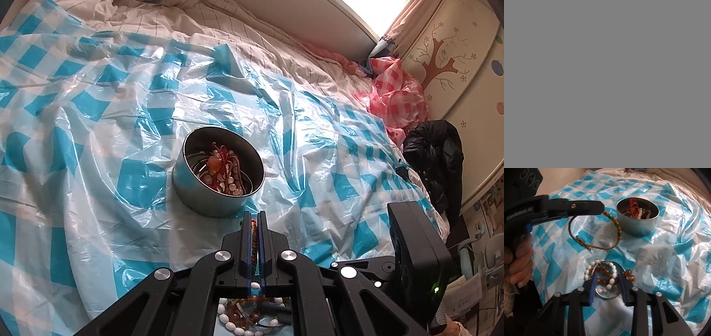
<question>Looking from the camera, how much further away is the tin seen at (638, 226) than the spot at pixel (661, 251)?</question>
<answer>Approximately 24 millimetres.</answer>
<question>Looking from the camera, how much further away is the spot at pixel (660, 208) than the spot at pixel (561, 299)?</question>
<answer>Approximately 113 millimetres.</answer>
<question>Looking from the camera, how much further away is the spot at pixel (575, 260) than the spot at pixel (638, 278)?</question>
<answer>Approximately 36 millimetres.</answer>
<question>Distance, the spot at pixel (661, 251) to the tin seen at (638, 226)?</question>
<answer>Approximately 64 millimetres.</answer>
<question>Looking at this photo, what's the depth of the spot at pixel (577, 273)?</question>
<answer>Approximately 141 millimetres.</answer>
